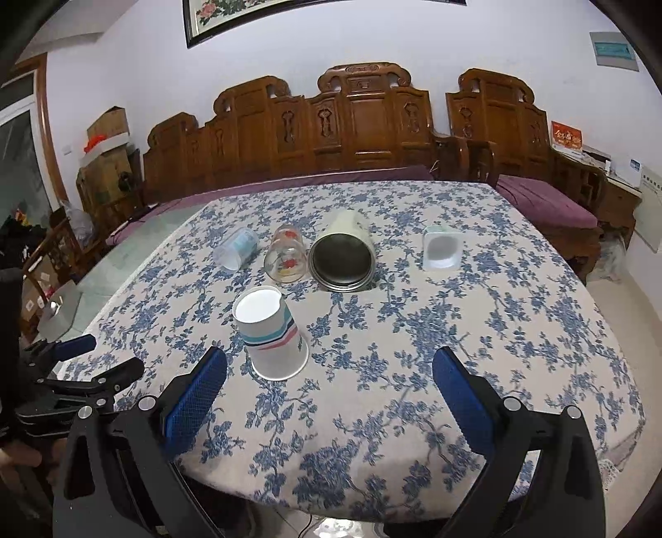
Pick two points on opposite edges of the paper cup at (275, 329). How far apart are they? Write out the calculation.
Real size ≈ 5.5 cm
Edges: (244, 343), (295, 322)
Size in pixels = √((295 − 244)² + (343 − 322)²) = 55 px
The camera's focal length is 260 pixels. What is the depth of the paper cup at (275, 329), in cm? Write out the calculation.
Depth = focal length × real size ÷ size in pixels = 260 × 5.5 ÷ 55 = 26.0 cm
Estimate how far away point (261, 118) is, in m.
1.29
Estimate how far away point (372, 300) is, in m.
0.34
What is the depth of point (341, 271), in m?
0.38
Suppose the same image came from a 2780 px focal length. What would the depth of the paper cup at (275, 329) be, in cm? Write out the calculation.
Depth = focal length × real size ÷ size in pixels = 2780 × 5.5 ÷ 55 = 278.0 cm
